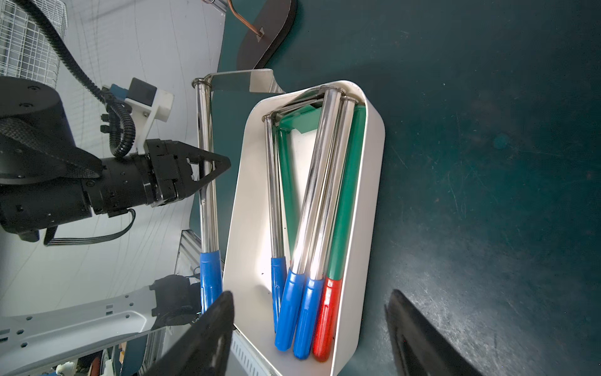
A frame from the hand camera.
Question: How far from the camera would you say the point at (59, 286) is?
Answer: 53.1 centimeters.

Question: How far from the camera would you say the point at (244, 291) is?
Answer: 41.1 centimeters.

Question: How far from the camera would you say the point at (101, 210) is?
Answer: 22.2 centimeters.

